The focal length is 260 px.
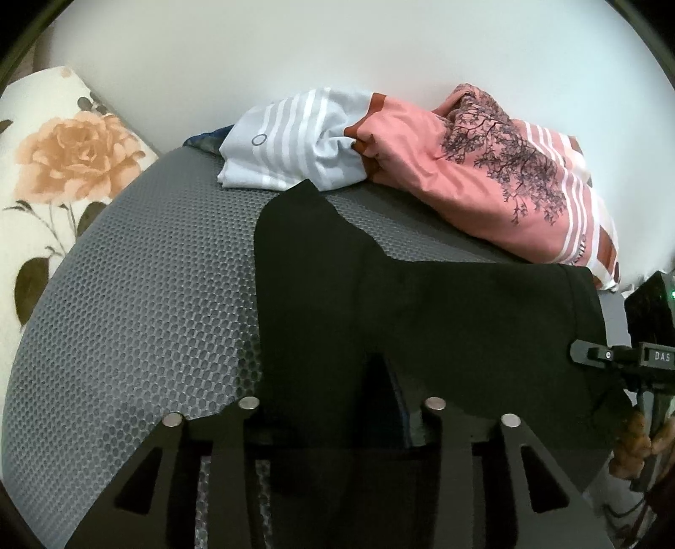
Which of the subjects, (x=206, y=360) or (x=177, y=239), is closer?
(x=206, y=360)

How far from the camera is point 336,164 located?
23.0 cm

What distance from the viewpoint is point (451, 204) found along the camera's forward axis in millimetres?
232

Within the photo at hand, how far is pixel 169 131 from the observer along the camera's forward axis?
11.70 inches

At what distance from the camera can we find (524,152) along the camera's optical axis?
0.719 ft

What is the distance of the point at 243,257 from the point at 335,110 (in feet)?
0.59

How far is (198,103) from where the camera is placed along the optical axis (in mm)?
274

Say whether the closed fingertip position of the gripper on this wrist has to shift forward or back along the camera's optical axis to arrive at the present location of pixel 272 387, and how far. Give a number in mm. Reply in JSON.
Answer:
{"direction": "back", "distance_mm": 30}

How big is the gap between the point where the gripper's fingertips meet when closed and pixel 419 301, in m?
0.06

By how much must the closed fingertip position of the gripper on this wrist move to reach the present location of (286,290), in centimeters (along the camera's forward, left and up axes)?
(0.1, 2.7, 3.2)

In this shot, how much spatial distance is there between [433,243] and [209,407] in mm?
233

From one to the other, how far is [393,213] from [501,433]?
23.2 cm

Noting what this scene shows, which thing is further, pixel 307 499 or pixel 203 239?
pixel 203 239

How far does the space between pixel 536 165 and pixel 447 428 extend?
0.32 meters

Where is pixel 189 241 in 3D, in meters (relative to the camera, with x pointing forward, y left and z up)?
(0.167, 0.110, 0.032)

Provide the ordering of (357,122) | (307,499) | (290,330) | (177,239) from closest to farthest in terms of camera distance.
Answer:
(307,499)
(290,330)
(177,239)
(357,122)

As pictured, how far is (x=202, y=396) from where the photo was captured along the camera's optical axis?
107mm

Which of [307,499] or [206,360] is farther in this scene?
[206,360]

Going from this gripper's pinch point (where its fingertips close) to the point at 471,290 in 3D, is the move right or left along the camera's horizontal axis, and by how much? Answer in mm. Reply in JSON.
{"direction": "right", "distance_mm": 91}

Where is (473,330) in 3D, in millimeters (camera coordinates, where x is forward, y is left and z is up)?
(149, -87, -29)

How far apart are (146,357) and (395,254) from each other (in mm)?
198

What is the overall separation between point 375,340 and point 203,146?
291mm

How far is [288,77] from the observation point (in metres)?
0.26

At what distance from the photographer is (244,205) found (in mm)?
207

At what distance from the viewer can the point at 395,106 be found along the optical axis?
0.736 ft

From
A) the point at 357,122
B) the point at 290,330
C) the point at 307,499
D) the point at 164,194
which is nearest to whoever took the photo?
the point at 307,499

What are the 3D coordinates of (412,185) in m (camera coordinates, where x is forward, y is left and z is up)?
(0.231, -0.072, 0.096)
